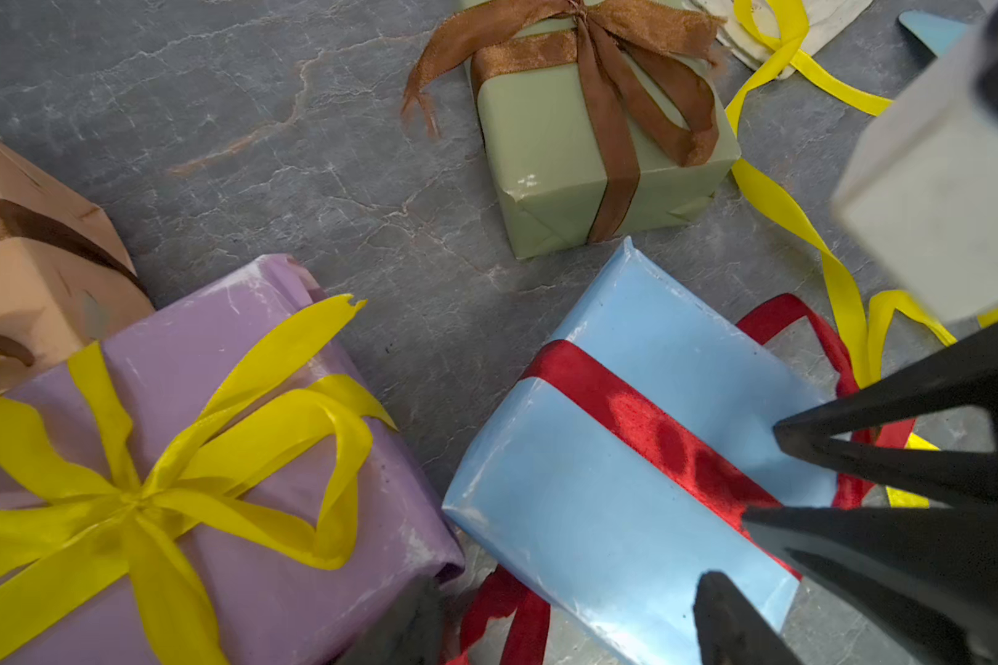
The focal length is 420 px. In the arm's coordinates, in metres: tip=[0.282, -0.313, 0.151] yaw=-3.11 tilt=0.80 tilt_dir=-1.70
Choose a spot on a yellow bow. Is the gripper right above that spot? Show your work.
Yellow bow: at (135, 506)
Spot straight below the gripper: (533, 568)
Offset right in the image ~ -0.125 m
Offset up in the image ~ 0.019 m
Image right, in the arm's axes = (cos(yaw), sin(yaw)) = (cos(-3.11), sin(-3.11)) = (-1.000, -0.032)
Image up, in the arm's axes = (-sin(yaw), cos(yaw)) = (0.032, -1.000)
Move = offset right * image right + offset up * image up = -0.125 * (-1.000, -0.032) + 0.019 * (0.032, -1.000) = (0.126, -0.015) m
New position = tip + move = (0.282, -0.313) + (0.126, -0.015) = (0.408, -0.328) m
Length of the move = sqrt(0.126**2 + (-0.015)**2) = 0.127 m
Lined up (within 0.02 m)? 0.127 >= 0.02, so no
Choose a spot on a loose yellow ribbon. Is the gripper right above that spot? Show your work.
Loose yellow ribbon: at (847, 306)
Spot straight below the gripper: (533, 568)
Offset right in the image ~ 0.219 m
Offset up in the image ~ 0.141 m
Image right, in the arm's axes = (cos(yaw), sin(yaw)) = (cos(-3.11), sin(-3.11)) = (-1.000, -0.032)
Image up, in the arm's axes = (-sin(yaw), cos(yaw)) = (0.032, -1.000)
Move = offset right * image right + offset up * image up = 0.219 * (-1.000, -0.032) + 0.141 * (0.032, -1.000) = (-0.214, -0.148) m
New position = tip + move = (0.282, -0.313) + (-0.214, -0.148) = (0.068, -0.461) m
Length of the move = sqrt((-0.214)**2 + (-0.148)**2) = 0.260 m
Lined up (within 0.02 m)? 0.260 >= 0.02, so no
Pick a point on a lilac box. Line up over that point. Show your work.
Lilac box: at (268, 608)
Spot straight below the gripper: (533, 568)
Offset right in the image ~ -0.084 m
Offset up in the image ~ -0.009 m
Image right, in the arm's axes = (cos(yaw), sin(yaw)) = (cos(-3.11), sin(-3.11)) = (-1.000, -0.032)
Image up, in the arm's axes = (-sin(yaw), cos(yaw)) = (0.032, -1.000)
Move = offset right * image right + offset up * image up = -0.084 * (-1.000, -0.032) + (-0.009) * (0.032, -1.000) = (0.084, 0.012) m
New position = tip + move = (0.282, -0.313) + (0.084, 0.012) = (0.366, -0.301) m
Length of the move = sqrt(0.084**2 + 0.012**2) = 0.085 m
Lined up to begin with (within 0.02 m)? 0.085 >= 0.02, so no
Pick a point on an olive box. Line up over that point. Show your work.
Olive box: at (551, 140)
Spot straight below the gripper: (533, 568)
Offset right in the image ~ 0.007 m
Offset up in the image ~ 0.187 m
Image right, in the arm's axes = (cos(yaw), sin(yaw)) = (cos(-3.11), sin(-3.11)) = (-1.000, -0.032)
Image up, in the arm's axes = (-sin(yaw), cos(yaw)) = (0.032, -1.000)
Move = offset right * image right + offset up * image up = 0.007 * (-1.000, -0.032) + 0.187 * (0.032, -1.000) = (-0.001, -0.187) m
New position = tip + move = (0.282, -0.313) + (-0.001, -0.187) = (0.281, -0.500) m
Length of the move = sqrt((-0.001)**2 + (-0.187)**2) = 0.187 m
Lined up to begin with (within 0.02 m)? 0.187 >= 0.02, so no
